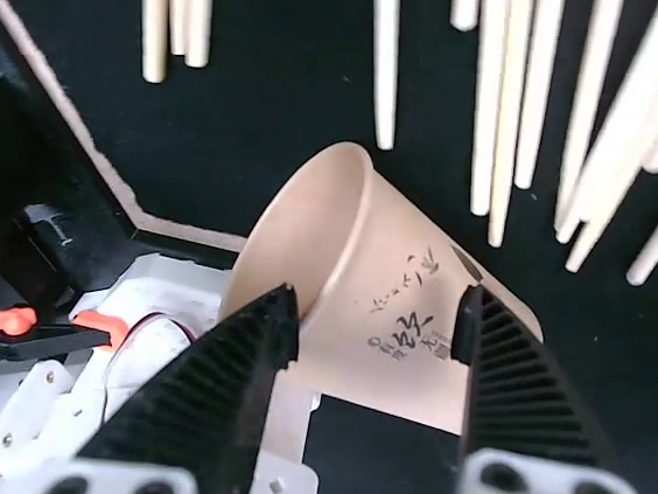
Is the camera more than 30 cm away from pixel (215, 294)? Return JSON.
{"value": false}
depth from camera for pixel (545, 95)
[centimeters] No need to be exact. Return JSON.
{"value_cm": 15}
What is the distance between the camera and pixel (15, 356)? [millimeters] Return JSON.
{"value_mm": 215}
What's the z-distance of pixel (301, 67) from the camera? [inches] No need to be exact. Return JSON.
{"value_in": 6}
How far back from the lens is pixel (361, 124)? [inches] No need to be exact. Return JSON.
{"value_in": 7}
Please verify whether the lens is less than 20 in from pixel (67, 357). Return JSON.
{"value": true}
